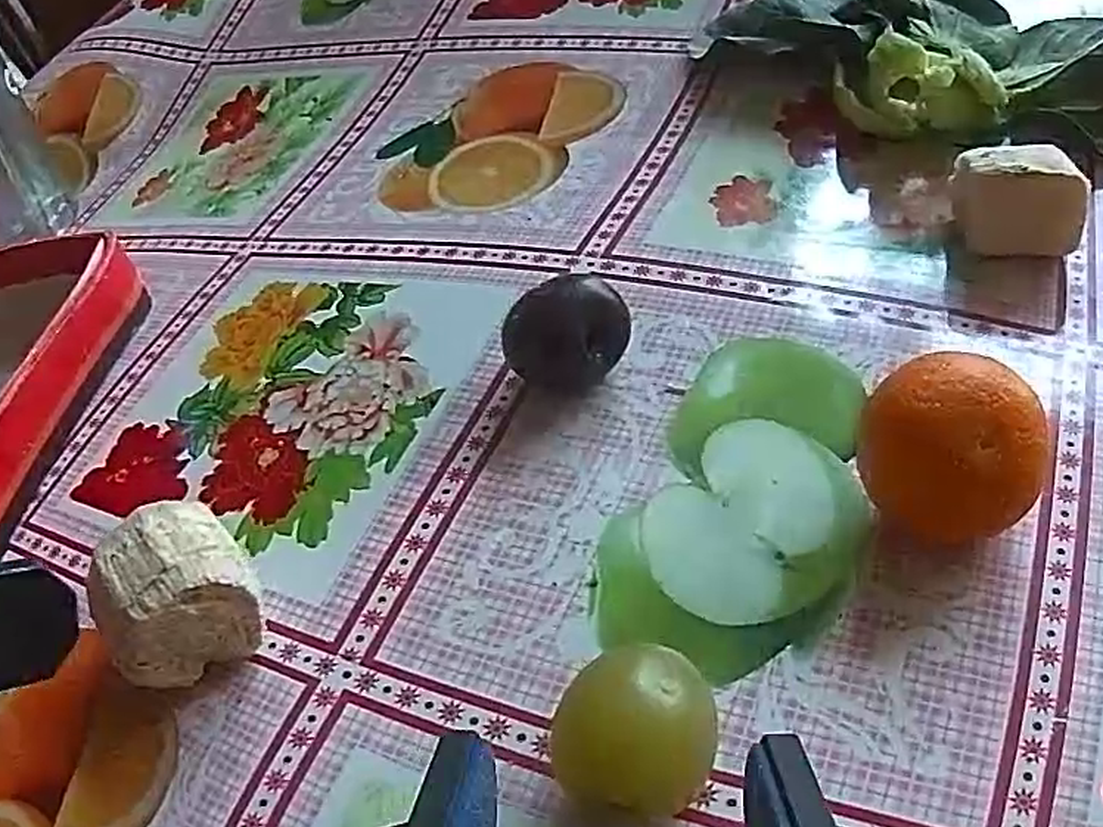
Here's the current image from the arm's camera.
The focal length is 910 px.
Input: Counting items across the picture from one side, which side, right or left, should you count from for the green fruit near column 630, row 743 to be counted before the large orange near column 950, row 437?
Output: left
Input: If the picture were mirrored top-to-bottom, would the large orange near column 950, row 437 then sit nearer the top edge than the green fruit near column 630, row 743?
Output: no
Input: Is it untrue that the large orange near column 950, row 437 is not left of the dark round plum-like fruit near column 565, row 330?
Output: no
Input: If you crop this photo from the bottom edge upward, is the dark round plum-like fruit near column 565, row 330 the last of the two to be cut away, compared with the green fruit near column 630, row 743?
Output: yes
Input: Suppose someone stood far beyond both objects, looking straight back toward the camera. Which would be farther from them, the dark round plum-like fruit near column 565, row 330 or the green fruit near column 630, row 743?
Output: the green fruit
